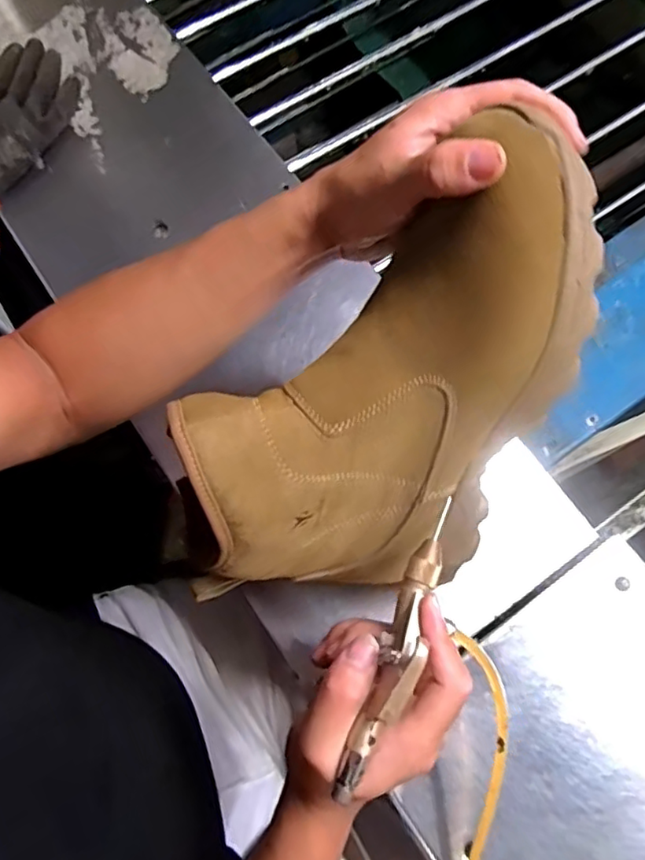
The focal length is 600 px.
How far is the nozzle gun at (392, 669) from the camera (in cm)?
29.5
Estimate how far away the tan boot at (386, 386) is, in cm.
33.7
